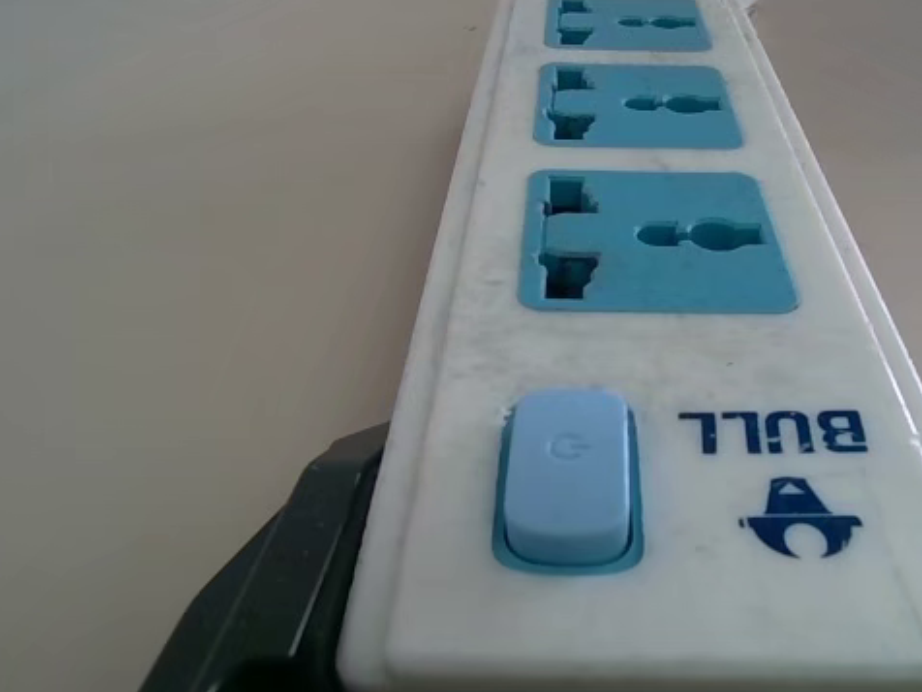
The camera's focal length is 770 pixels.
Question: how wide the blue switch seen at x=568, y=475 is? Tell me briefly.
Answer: Something like 0.01 m.

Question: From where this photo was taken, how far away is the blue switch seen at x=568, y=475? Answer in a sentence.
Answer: It's roughly 0.06 m from the lens.

